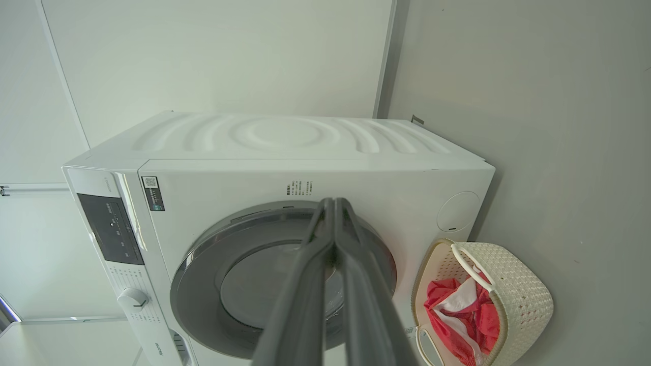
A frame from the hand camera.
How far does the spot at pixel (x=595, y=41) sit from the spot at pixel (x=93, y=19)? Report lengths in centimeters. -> 123.4
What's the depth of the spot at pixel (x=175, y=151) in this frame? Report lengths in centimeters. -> 47.6
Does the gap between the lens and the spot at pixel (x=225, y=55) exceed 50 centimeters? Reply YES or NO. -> YES.
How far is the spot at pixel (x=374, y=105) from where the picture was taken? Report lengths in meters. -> 1.012
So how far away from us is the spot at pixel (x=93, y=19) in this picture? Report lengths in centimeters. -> 73.8
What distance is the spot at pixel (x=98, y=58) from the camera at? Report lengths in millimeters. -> 790
